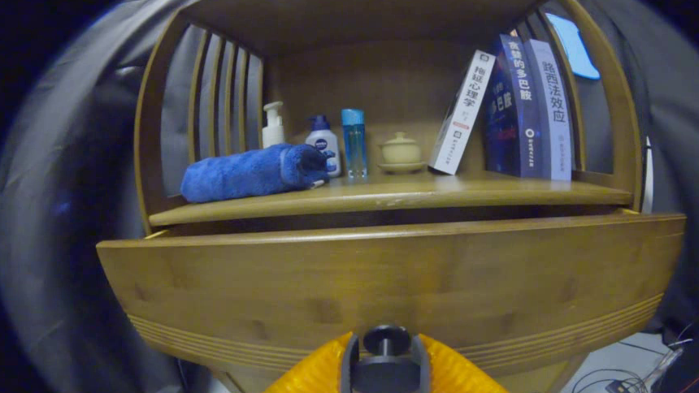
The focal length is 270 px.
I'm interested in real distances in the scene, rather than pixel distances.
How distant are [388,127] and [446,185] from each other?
12.97 inches

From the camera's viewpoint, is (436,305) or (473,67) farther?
(473,67)

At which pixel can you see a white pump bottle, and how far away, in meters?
[273,125], 0.487 meters

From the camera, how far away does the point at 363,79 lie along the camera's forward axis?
0.529 metres

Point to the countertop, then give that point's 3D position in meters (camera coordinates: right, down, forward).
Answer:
(391, 195), at (0.032, -0.001, 0.205)

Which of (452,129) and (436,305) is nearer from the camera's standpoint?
(436,305)

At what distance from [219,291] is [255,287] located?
30mm

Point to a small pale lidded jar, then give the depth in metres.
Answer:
[400,151], 0.432 metres

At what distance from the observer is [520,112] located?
0.296 metres

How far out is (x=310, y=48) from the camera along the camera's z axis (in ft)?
1.749

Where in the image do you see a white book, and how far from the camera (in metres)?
(462,112), 0.353 metres

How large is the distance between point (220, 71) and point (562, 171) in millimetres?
556

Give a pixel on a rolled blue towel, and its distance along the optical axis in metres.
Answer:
(252,172), 0.278 metres

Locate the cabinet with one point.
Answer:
(382,2)

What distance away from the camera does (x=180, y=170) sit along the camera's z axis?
592 millimetres

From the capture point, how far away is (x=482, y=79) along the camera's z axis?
33.6 centimetres

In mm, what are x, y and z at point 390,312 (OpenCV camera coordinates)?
(22, 73, 134)

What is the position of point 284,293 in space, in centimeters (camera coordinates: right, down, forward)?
(-4.0, 6.3, 14.4)

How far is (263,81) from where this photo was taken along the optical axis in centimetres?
54.1

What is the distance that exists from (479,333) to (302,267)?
0.117m

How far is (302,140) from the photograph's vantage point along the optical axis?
0.564 meters

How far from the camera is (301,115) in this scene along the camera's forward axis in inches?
21.96

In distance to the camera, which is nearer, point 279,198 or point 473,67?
point 279,198
